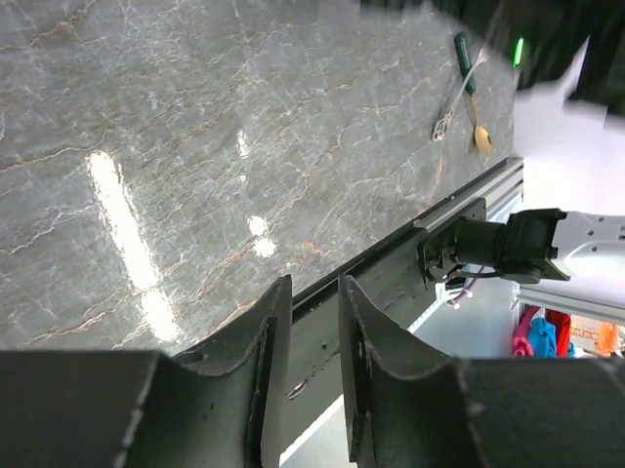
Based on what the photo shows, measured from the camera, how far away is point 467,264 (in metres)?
0.575

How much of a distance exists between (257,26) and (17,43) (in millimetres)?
150

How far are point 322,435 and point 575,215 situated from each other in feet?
1.210

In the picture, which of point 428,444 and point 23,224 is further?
point 23,224

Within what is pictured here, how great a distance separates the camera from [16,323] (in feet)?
0.650

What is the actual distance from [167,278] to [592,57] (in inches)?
10.70

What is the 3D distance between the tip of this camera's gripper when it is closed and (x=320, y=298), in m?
0.226

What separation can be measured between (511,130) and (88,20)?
2.196 ft

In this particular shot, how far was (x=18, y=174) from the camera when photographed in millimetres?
190

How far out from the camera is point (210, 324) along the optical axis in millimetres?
284

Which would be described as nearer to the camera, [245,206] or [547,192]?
[245,206]

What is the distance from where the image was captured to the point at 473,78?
1.717 ft

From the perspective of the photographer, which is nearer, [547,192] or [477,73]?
[477,73]

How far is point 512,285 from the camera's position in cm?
79.5

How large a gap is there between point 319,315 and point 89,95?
258mm

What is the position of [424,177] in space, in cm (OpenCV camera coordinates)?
(13.3, -7.3, 47.9)

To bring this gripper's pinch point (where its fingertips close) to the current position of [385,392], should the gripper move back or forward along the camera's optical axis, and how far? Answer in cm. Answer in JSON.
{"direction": "back", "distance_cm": 9.5}

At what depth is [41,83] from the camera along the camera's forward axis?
0.192 m

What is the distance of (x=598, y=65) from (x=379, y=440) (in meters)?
0.212

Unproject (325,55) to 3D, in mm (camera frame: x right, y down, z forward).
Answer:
(6, -157, 330)

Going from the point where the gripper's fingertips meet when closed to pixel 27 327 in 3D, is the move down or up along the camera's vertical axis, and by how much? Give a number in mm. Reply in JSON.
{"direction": "down", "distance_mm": 30}

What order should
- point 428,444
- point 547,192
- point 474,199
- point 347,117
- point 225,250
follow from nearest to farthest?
point 428,444, point 225,250, point 347,117, point 474,199, point 547,192

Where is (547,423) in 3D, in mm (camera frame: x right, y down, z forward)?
(19, 15, 31)

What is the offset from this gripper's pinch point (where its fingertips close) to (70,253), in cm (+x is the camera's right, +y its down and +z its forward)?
(-13.7, -0.9, 6.2)

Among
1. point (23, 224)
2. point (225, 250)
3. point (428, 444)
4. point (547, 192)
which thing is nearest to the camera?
point (428, 444)

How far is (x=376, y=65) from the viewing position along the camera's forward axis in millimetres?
381

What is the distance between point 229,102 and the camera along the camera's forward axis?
0.269m
